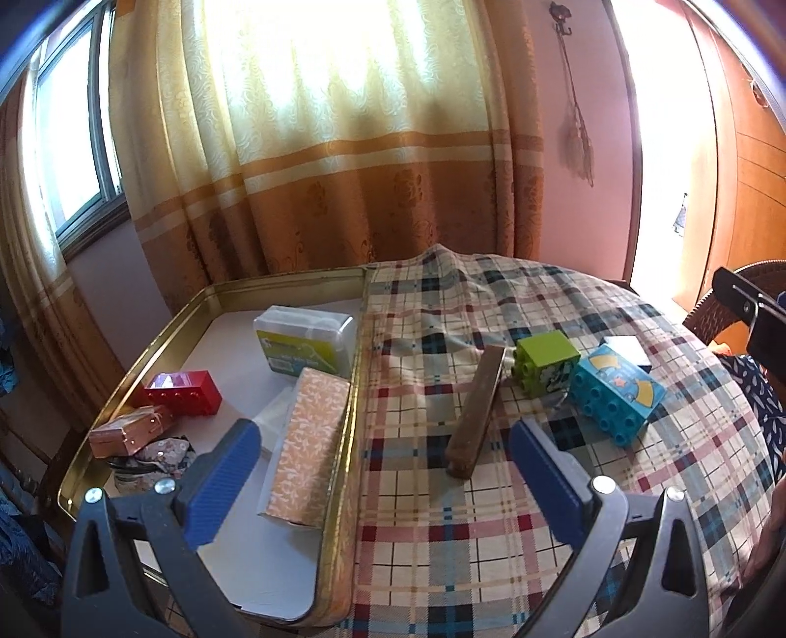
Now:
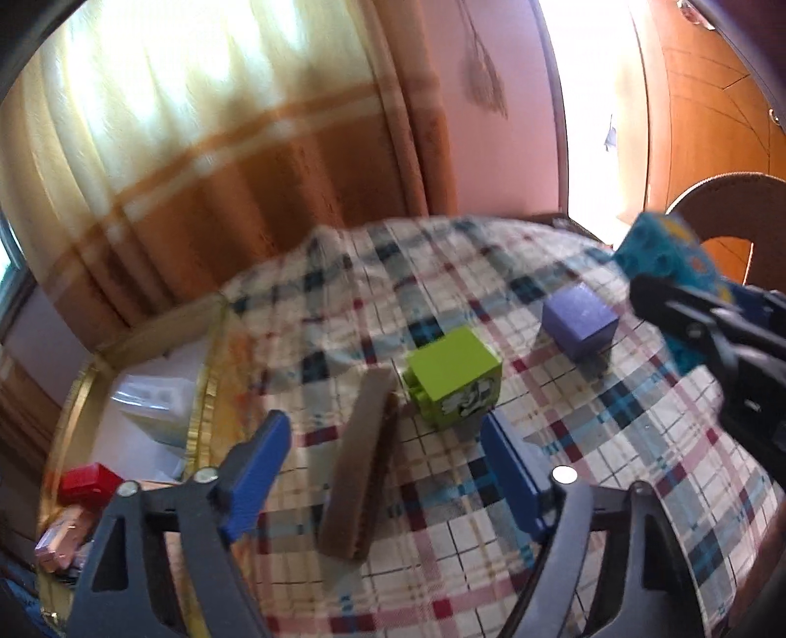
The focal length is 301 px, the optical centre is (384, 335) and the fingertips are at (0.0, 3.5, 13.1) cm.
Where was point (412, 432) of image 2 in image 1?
[511, 396]
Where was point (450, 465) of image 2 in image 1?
[536, 421]
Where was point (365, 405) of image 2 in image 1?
[486, 365]
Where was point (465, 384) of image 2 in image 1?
[558, 361]
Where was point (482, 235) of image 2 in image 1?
[566, 279]
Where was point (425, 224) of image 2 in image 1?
[522, 263]
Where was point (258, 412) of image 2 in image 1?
[383, 366]
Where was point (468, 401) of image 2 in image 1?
[555, 378]
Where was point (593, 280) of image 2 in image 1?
[642, 325]
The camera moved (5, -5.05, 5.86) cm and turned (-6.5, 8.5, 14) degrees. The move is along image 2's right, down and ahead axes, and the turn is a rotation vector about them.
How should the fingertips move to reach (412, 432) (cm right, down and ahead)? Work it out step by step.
Match in image 1: (511, 396)
Lens distortion: small
Without the rotation = (511, 396) rotated by (6.5, -8.5, -14) degrees = (467, 334)
Disparity in y = 334 - 432 = -98 px
Pixels from centre = 334 - 335 = -1 px
Depth = (focal length * move down - pixels from centre * move ahead) / disparity = (301 * (-5.05) - (-1) * 5.86) / (-98) = (-1520.05 - (-5.86)) / (-98) = -1514.19 / (-98) = 15.5 cm
Right of the camera ~ 1.5 cm
Down from the camera ~ 5.1 cm
From the fingertips = (right, down, depth) - fingertips = (1.5, 5.1, 15.5) - (0.0, 3.5, 13.1) = (1.5, 1.6, 2.4) cm
If I closed now, would that point be between the fingertips? no
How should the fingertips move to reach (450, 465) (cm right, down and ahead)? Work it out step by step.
Match in image 1: (536, 421)
Lens distortion: significant, but it mostly cancels in the depth
Without the rotation = (536, 421) rotated by (6.5, -8.5, -14) degrees = (492, 351)
Disparity in y = 351 - 465 = -114 px
Pixels from centre = 351 - 335 = 16 px
Depth = (focal length * move down - pixels from centre * move ahead) / disparity = (301 * (-5.05) - 16 * 5.86) / (-114) = (-1520.05 - 93.76) / (-114) = -1613.81 / (-114) = 14.2 cm
Right of the camera ~ 3.4 cm
Down from the camera ~ 6.6 cm
From the fingertips = (right, down, depth) - fingertips = (3.4, 6.6, 14.2) - (0.0, 3.5, 13.1) = (3.4, 3.1, 1.1) cm
If I closed now, would that point be between the fingertips? no
